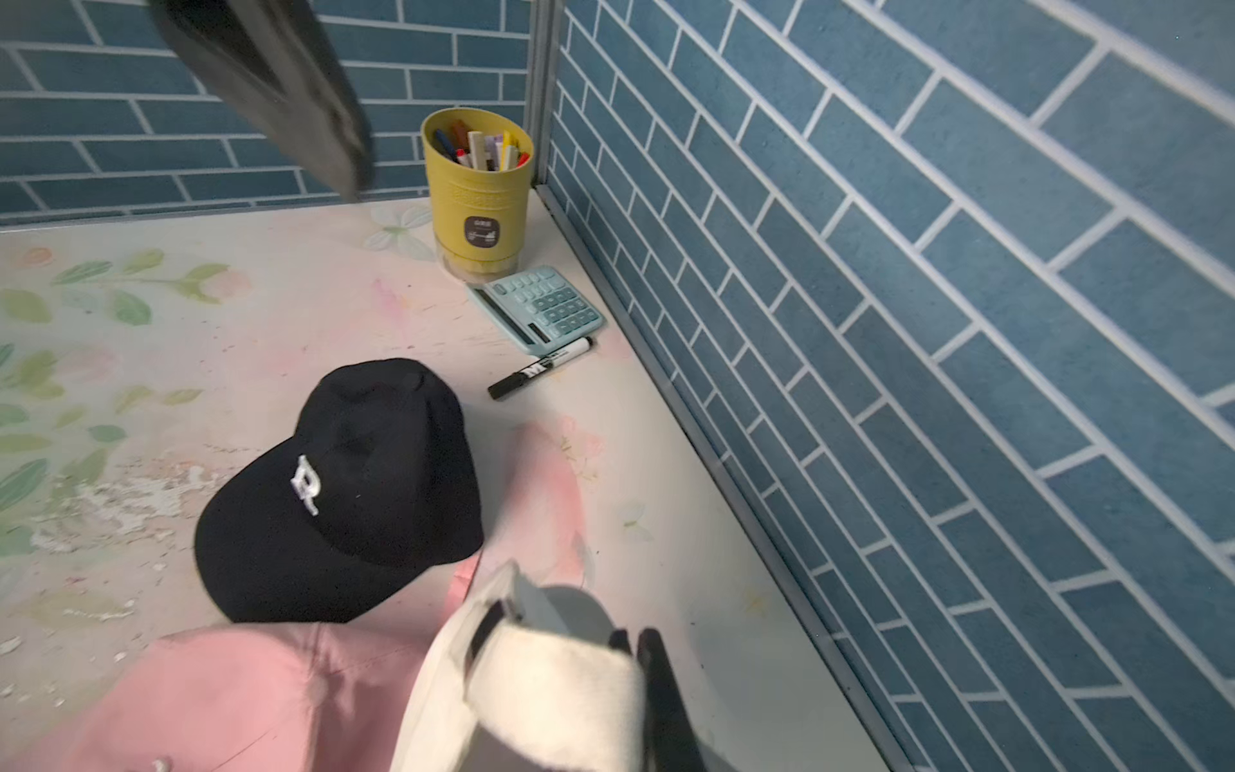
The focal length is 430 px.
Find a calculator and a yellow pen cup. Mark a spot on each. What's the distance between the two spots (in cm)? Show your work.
Calculator: pixel (538, 307), depth ≈ 56.6 cm
Yellow pen cup: pixel (476, 193), depth ≈ 47.3 cm
Offset in the image plane ≈ 10.9 cm
Depth offset = 56.6 - 47.3 = 9.3 cm
Total distance = sqrt(offset in the image plane^2 + depth offset^2) = sqrt(10.9^2 + 9.3^2) = 14.3 cm
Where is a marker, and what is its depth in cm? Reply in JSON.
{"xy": [542, 368], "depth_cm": 53.1}
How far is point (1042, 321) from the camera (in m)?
0.263
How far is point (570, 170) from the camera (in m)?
0.660
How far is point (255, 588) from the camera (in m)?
0.340
